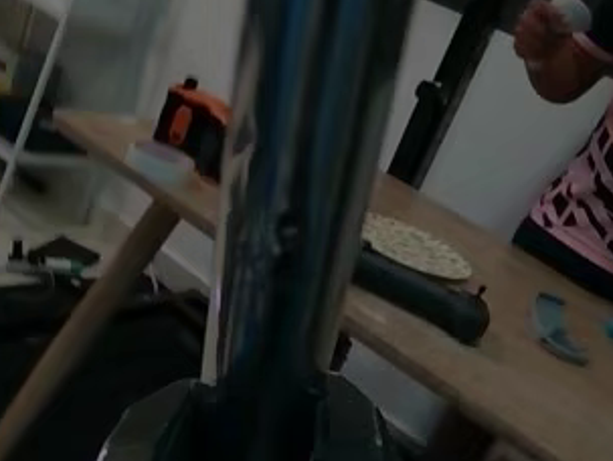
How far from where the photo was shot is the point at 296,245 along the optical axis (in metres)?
0.086

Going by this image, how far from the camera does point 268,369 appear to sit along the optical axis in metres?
0.092

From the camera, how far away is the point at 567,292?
46.61 inches

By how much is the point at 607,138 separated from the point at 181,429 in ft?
4.060

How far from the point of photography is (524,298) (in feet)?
3.487

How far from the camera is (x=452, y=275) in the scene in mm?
1002

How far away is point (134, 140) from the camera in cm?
103.1

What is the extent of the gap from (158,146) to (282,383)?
2.979ft

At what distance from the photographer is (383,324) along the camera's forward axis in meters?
0.794

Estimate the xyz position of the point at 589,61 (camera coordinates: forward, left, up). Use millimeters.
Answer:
(1291, -443, 262)

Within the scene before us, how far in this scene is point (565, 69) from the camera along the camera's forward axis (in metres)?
1.283

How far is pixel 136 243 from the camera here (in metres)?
1.078

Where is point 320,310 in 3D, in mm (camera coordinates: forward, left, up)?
(92, -2, -9)

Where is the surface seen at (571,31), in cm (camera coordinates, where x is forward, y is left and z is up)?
(109.1, -34.9, 26.0)

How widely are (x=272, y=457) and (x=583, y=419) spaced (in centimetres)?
73.6
